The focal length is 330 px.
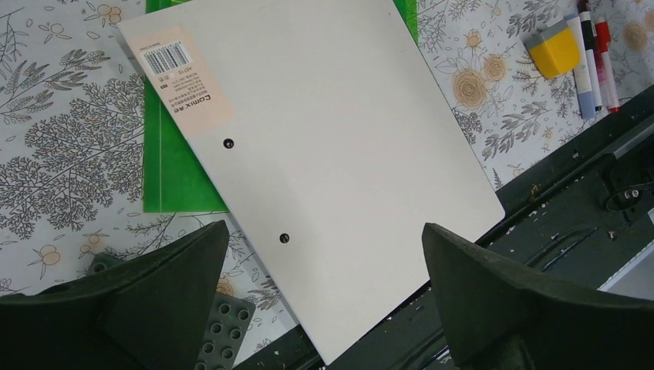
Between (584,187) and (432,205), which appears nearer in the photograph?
(432,205)

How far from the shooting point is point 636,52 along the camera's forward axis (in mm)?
413

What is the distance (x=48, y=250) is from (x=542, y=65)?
0.497 metres

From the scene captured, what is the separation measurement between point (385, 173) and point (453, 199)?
0.079 meters

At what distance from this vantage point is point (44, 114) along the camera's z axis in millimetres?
248

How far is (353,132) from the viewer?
0.296 metres

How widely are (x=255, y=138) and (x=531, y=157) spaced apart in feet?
0.979

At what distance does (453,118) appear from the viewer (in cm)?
33.6

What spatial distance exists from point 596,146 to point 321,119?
36.0 centimetres

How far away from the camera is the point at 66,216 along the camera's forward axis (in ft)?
0.816

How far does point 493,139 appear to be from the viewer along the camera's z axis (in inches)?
13.81

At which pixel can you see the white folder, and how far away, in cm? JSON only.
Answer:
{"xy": [324, 131], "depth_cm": 28.6}

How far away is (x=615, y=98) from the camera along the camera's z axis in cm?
38.7

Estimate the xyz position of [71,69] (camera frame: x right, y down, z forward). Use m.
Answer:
(-0.200, -0.092, 0.254)

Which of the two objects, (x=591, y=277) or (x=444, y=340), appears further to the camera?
(x=591, y=277)

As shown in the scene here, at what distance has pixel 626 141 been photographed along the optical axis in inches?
15.96

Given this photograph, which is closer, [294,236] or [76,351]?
[76,351]

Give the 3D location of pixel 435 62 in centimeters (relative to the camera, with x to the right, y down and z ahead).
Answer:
(10.9, -12.9, 33.7)
